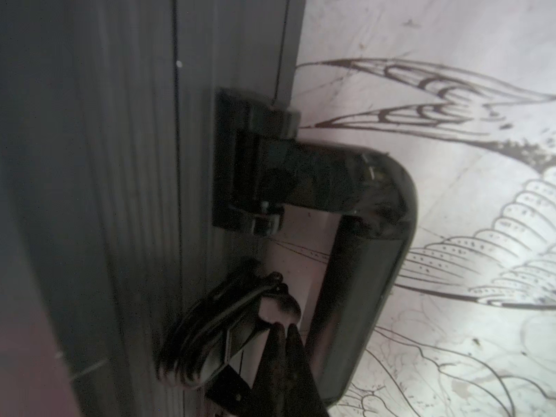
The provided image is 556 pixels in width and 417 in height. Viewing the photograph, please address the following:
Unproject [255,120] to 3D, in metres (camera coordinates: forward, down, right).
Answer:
(0.058, -0.021, -0.005)

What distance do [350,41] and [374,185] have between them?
0.167 feet

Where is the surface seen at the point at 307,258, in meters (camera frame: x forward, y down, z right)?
(0.120, 0.024, 0.015)

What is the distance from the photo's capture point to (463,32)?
0.067 metres

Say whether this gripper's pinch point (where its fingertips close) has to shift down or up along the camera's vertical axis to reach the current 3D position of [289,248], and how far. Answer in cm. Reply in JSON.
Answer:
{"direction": "up", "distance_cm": 2.9}

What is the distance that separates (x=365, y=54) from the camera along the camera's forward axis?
0.265ft

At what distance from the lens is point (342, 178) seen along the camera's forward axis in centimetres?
6.8

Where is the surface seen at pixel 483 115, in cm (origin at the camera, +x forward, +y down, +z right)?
(7.0, -2.7, 6.4)

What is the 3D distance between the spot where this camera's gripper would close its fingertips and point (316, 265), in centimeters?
3.5

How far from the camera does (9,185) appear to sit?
0.035 m

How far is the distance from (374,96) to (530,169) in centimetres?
5.2

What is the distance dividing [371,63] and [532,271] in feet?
0.279

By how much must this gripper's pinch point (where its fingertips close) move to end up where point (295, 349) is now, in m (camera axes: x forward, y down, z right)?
(-0.018, -0.005, 0.003)

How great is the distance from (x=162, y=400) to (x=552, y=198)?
0.139 meters

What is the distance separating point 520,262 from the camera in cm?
7.6

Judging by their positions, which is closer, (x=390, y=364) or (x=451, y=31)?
(x=451, y=31)

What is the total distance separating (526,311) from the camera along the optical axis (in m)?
0.078

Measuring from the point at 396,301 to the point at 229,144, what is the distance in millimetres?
93

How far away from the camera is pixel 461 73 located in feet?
0.228

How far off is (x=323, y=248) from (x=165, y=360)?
74 millimetres

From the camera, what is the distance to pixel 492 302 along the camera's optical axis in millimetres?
83

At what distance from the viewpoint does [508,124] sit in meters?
0.068

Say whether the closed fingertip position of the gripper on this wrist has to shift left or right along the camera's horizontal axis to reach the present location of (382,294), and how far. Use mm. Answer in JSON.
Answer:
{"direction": "right", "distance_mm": 37}

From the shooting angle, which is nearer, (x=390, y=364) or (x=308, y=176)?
(x=308, y=176)

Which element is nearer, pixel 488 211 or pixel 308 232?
pixel 488 211
